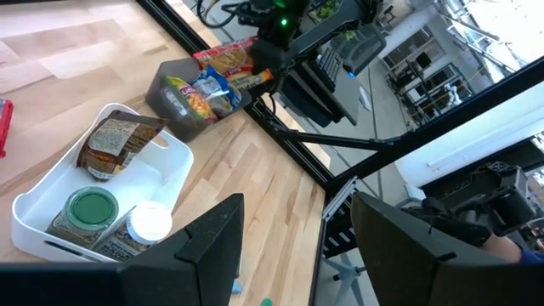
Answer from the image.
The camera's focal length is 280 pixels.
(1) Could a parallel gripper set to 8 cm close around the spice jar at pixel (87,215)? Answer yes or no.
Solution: Yes.
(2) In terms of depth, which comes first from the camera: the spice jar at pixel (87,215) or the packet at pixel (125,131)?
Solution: Pretty sure it's the spice jar.
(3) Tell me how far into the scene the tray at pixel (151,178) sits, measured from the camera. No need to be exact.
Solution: Its depth is about 44 cm.
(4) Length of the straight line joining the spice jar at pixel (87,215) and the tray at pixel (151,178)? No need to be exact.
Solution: Just about 19 cm.
